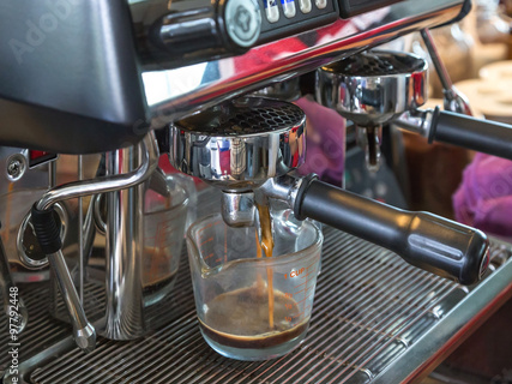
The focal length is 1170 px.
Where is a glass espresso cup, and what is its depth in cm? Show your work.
Pixel: (254, 285)
Edge pixels: (248, 360), (273, 213)
Apparent size = sqrt((273 - 248)^2 + (360 - 213)^2) = 149 px
True size: about 7.6 cm
Depth = focal length * true size / apparent size = 1170 * 7.6 / 149 = 59.7 cm
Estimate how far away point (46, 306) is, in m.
0.631
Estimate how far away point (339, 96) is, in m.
0.612
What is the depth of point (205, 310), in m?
0.600
